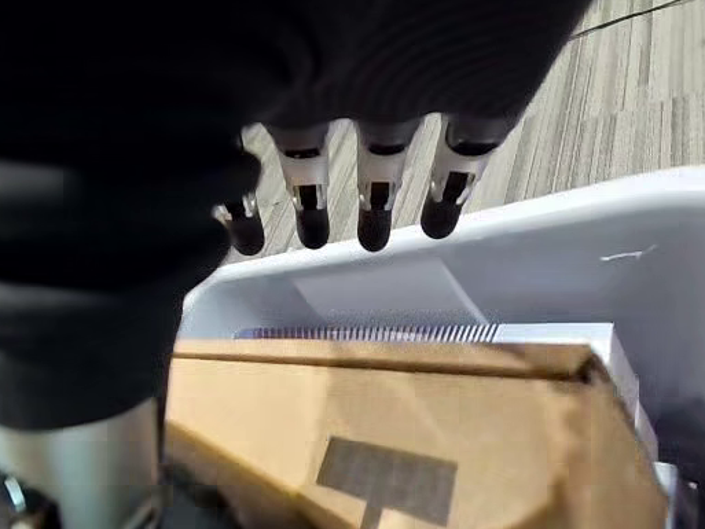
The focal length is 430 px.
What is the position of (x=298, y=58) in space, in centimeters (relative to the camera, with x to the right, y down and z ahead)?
(-0.8, -3.0, 6.7)

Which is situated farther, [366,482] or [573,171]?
[573,171]

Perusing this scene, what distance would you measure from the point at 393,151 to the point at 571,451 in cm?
8.5

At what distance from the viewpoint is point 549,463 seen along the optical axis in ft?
0.33

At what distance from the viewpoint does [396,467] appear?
4.65 inches

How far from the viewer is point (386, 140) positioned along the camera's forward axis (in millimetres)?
112

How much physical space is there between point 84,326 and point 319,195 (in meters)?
0.12

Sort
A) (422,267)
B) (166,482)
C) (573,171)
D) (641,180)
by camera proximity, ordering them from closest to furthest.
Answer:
1. (166,482)
2. (641,180)
3. (422,267)
4. (573,171)

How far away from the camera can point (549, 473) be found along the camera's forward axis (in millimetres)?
101

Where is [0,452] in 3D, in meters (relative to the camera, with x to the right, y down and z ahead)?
(-0.049, 0.026, 0.054)

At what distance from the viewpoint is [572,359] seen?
0.11 m

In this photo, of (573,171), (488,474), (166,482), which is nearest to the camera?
(166,482)

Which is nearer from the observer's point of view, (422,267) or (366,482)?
(366,482)

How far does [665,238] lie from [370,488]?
0.19m

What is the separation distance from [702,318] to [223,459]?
0.781 ft

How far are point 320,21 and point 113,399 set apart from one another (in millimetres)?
59

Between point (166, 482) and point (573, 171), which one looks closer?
point (166, 482)

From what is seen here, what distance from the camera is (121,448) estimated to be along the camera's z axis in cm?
5.8

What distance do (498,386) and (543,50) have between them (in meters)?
0.08

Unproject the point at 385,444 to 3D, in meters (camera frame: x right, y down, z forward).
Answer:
(0.010, 0.053, 0.124)

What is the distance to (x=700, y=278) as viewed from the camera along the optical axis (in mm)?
224

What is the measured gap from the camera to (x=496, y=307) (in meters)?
0.28

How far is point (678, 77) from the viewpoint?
2.691 feet
